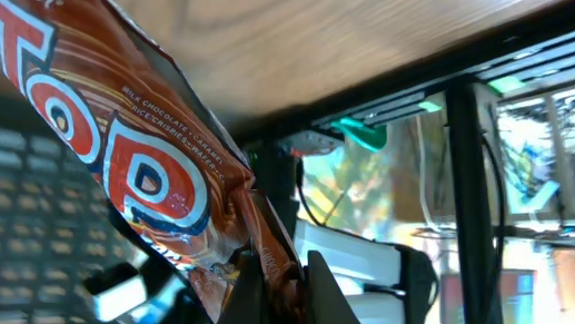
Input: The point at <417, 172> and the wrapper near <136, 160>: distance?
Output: 1550 millimetres
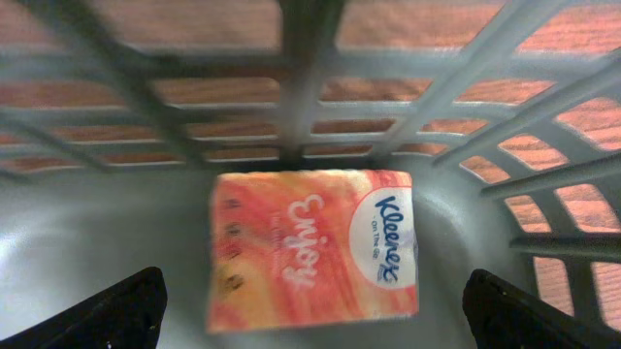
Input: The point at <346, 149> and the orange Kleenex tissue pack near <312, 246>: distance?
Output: 40 millimetres
